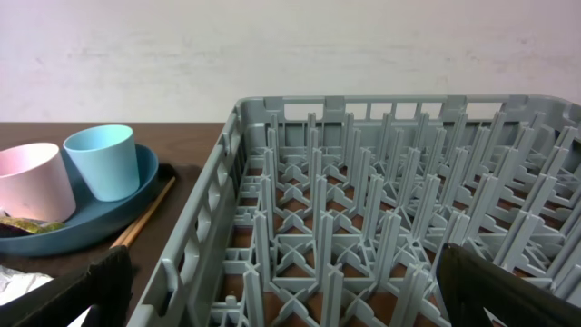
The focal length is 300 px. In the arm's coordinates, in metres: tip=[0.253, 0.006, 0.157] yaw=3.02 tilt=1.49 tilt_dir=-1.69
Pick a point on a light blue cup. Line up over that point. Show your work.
Light blue cup: at (100, 157)
Spot straight below the gripper: below the image
Error right in the image ≈ -0.219 m
Error up in the image ≈ 0.228 m
Image right, in the arm's axes = (cos(yaw), sin(yaw)) = (cos(3.02), sin(3.02)) = (-0.993, 0.121)
Image up, in the arm's axes = (-sin(yaw), cos(yaw)) = (-0.121, -0.993)
Move = error right × image right + error up × image up = -0.219 × (-0.993, 0.121) + 0.228 × (-0.121, -0.993) = (0.190, -0.253) m
New position = tip + move = (0.253, 0.006) + (0.190, -0.253) = (0.443, -0.247) m
Length of the move = √(0.190² + (-0.253)²) = 0.316 m
Lined up already (within 0.02 m)? 0.316 ≥ 0.02, so no
